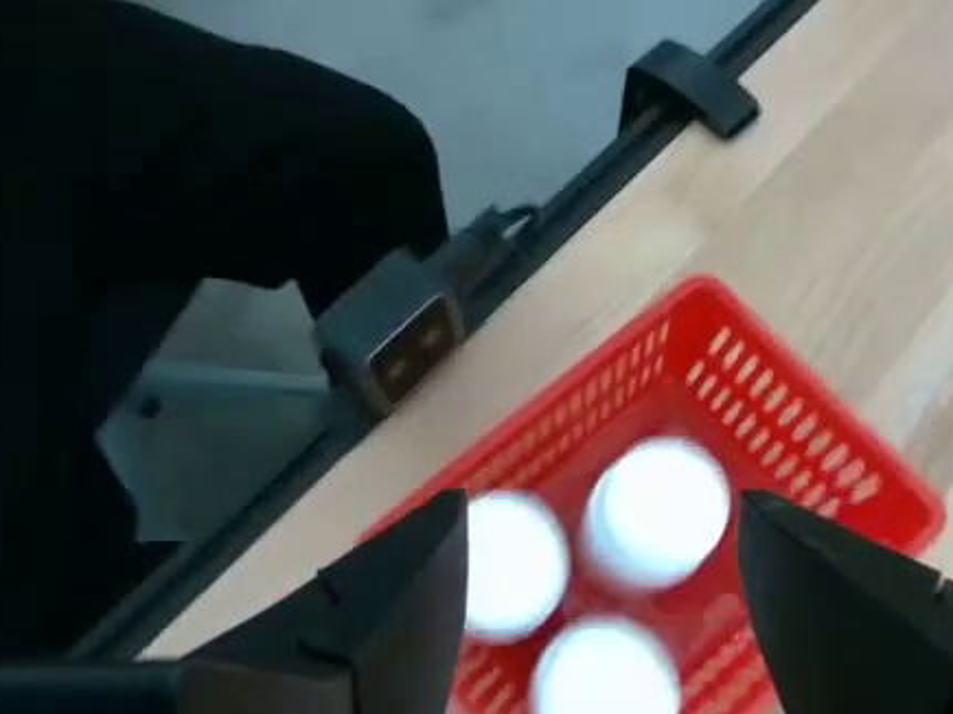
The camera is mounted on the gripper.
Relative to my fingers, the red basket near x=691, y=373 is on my right.
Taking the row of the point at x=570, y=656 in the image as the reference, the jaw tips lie above it.
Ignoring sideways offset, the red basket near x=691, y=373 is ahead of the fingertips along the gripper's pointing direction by 169 millimetres.
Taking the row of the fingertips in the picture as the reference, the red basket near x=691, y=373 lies above it.
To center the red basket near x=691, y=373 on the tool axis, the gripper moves 53 millimetres right and 34 millimetres down.
